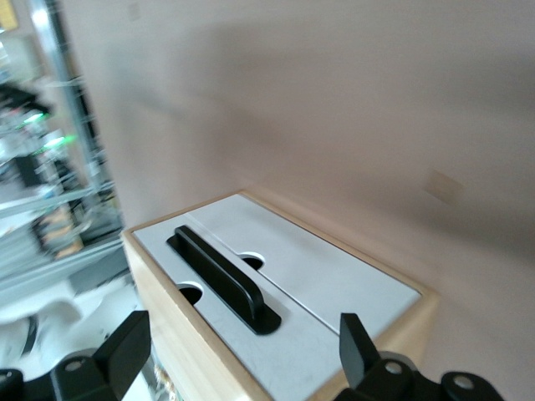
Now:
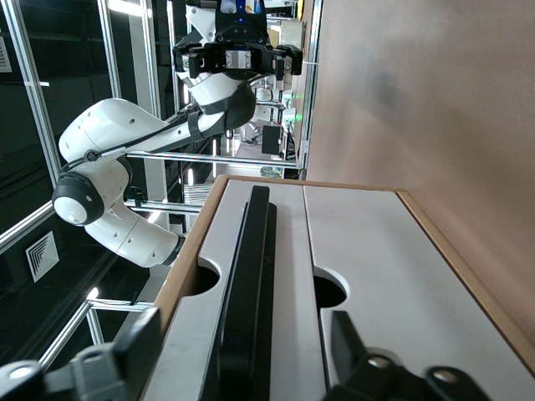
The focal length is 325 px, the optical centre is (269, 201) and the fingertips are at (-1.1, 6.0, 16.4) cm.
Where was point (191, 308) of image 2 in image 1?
[204, 305]
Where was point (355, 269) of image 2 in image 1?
[255, 245]
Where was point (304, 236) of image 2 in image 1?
[217, 242]
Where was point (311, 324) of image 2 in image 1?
[261, 275]
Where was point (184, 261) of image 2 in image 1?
[172, 290]
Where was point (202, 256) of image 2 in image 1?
[178, 283]
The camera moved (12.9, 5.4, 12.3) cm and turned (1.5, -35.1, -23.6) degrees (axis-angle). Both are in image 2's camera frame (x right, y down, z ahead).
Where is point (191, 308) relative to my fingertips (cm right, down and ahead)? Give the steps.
Same point in image 1: (204, 305)
Lens distortion: small
Without the rotation = (204, 305) rotated by (-1.5, 35.1, 23.6) degrees = (364, 324)
Parallax in x = 364 - 191 = 173 px
Pixels from centre = 364 - 269 = 95 px
Depth = (focal length * move right - pixels from centre * move ahead) / parallax = (325 * 12.9 - 95 * 12.3) / 173 = (4192.5 - 1168.5) / 173 = 3024 / 173 = 17.5 cm
Right of the camera = (x - centre x) * depth / focal length = (191 - 269) * 17.5 / 325 = -4.2 cm
Down from the camera = (y - centre y) * depth / focal length = (308 - 201) * 17.5 / 325 = 5.8 cm
From the fingertips = (right, down, depth) - fingertips = (-4.2, 5.8, 17.5) - (-1.1, 6.0, 16.4) = (-3.1, -0.2, 1.1) cm
Is that point where the fingertips would close? maybe
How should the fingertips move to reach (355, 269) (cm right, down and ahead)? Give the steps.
Same point in image 1: (255, 245)
Lens distortion: small
Without the rotation = (255, 245) rotated by (-1.5, 35.1, 23.6) degrees = (447, 297)
Parallax in x = 447 - 355 = 92 px
Pixels from centre = 447 - 269 = 178 px
Depth = (focal length * move right - pixels from centre * move ahead) / parallax = (325 * 12.9 - 178 * 12.3) / 92 = (4192.5 - 2189.4) / 92 = 2003.1 / 92 = 21.8 cm
Right of the camera = (x - centre x) * depth / focal length = (355 - 269) * 21.8 / 325 = 5.8 cm
Down from the camera = (y - centre y) * depth / focal length = (269 - 201) * 21.8 / 325 = 4.6 cm
From the fingertips = (right, down, depth) - fingertips = (5.8, 4.6, 21.8) - (-1.1, 6.0, 16.4) = (6.9, -1.4, 5.4) cm
Is that point where the fingertips would close? no
